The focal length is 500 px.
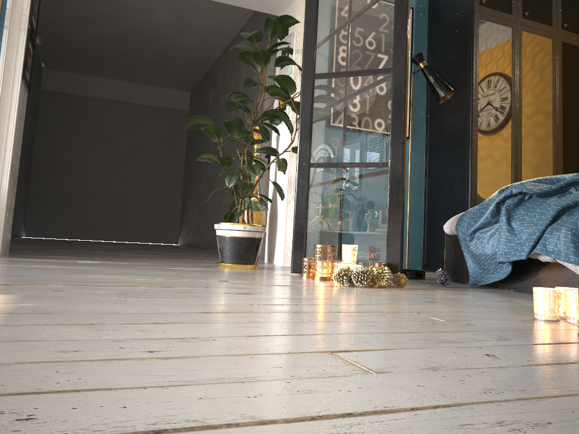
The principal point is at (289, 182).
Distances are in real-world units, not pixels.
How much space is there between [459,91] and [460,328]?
327 centimetres

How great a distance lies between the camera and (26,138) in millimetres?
7589

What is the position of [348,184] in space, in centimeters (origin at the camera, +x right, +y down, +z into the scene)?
(34, 1, 291)

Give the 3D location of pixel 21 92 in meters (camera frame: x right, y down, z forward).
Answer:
(-1.83, -0.61, 3.41)

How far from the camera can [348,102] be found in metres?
2.98

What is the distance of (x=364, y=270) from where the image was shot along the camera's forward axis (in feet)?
7.68

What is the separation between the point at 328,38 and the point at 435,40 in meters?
1.92

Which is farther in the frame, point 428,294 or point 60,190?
point 60,190

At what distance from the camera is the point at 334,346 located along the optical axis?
38.9 inches

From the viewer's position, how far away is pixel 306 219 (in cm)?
297

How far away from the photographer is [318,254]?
2.65 m

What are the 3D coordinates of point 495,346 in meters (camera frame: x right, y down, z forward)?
(0.45, 0.35, 1.08)

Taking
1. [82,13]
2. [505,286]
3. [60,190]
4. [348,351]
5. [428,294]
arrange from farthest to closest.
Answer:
1. [60,190]
2. [82,13]
3. [505,286]
4. [428,294]
5. [348,351]

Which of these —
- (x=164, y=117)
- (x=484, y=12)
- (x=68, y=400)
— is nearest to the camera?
(x=68, y=400)

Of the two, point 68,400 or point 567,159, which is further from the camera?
point 567,159

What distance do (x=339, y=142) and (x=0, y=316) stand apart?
2143mm

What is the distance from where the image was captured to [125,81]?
30.8ft

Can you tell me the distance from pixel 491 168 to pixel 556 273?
179cm

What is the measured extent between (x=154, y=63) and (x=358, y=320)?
776 cm

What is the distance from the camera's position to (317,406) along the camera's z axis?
0.62 metres

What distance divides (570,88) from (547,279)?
108 inches

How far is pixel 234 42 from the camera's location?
22.9 ft

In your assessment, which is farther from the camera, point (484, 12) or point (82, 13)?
point (82, 13)
